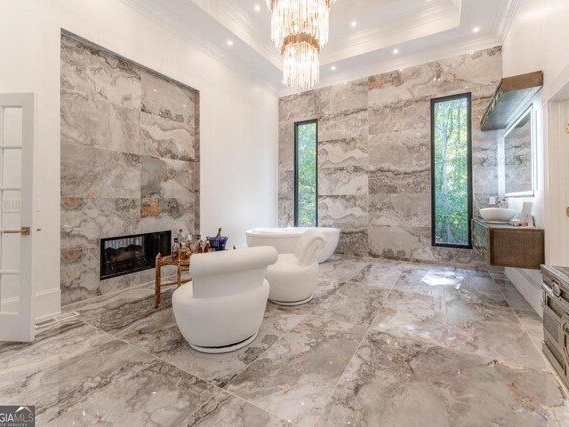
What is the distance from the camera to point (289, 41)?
3070 mm

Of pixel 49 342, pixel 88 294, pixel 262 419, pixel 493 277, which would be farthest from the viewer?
pixel 493 277

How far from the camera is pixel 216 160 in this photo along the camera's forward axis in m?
4.74

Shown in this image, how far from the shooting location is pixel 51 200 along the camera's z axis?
9.31 feet

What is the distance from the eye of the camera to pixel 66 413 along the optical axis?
4.75 feet

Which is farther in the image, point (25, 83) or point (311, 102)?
point (311, 102)

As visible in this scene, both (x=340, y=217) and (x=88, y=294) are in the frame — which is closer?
(x=88, y=294)

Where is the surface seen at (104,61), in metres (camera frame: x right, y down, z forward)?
(-2.18, -1.85, 3.31)

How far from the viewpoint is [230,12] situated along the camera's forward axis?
412 centimetres

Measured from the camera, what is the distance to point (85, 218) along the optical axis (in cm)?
317

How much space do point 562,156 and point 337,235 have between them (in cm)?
316

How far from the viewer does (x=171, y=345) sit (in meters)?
2.14

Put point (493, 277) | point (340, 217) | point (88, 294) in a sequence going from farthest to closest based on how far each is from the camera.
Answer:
point (340, 217) → point (493, 277) → point (88, 294)

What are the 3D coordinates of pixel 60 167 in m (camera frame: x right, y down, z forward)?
(-2.39, -0.49, 2.93)

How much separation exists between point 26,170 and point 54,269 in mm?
1167

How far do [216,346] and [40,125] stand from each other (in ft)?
9.15

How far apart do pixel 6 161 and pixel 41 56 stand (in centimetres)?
120

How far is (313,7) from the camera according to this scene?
9.17 ft

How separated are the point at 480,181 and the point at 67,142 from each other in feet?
18.8

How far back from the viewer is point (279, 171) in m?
6.27

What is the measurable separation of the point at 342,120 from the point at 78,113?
4.36 meters

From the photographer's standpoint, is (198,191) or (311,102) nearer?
(198,191)

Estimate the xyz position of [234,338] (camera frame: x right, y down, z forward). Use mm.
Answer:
(-371, 939, 2018)
